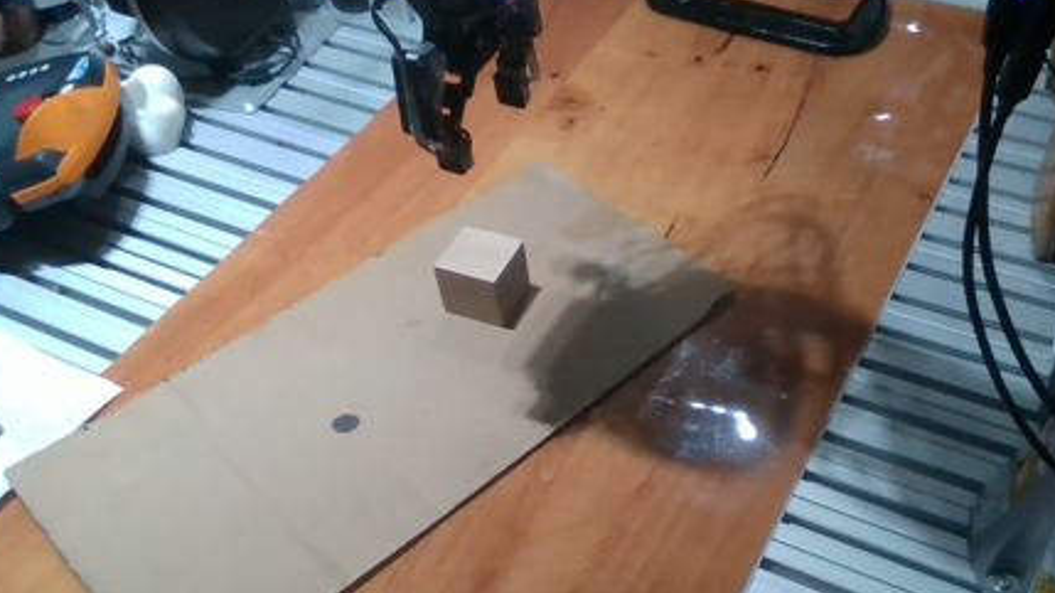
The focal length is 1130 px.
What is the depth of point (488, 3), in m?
0.733
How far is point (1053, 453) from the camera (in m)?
0.713
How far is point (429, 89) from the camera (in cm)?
74.1
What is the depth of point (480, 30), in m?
0.775
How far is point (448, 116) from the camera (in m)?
0.776
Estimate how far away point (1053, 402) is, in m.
0.717
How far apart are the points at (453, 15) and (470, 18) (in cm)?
1.1
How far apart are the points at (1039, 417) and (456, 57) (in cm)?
45.2
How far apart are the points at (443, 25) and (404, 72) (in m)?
0.040
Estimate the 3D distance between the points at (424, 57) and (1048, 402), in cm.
46.1
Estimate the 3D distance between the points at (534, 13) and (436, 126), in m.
0.134
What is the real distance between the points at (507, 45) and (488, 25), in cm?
3.0
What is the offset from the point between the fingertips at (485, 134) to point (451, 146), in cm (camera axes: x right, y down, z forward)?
-1.8, 1.9, -5.1
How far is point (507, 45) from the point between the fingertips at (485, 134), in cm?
7.0
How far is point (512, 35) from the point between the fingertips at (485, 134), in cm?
7.9
